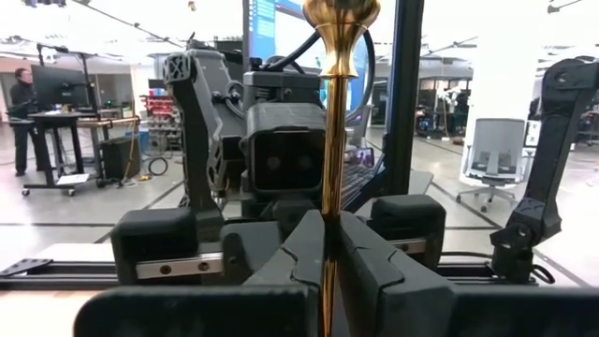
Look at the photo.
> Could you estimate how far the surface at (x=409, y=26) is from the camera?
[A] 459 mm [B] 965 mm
A
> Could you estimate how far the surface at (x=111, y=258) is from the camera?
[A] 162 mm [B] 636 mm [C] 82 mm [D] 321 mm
B
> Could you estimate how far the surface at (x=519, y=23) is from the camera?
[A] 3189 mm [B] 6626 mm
A
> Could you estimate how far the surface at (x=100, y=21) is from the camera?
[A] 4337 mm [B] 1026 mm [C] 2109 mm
A
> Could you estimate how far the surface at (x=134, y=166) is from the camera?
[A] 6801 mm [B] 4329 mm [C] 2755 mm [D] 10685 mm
B
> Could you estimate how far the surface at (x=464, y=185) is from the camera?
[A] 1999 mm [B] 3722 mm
B
